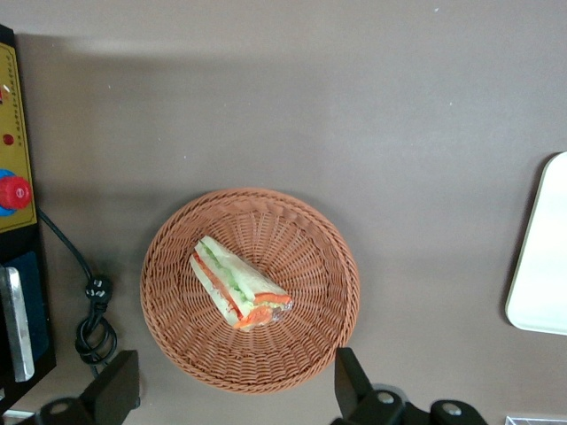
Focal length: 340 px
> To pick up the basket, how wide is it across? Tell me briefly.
The basket measures 292 mm across.
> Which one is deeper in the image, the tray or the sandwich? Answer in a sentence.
Between the sandwich and the tray, the greater distance from the camera belongs to the tray.
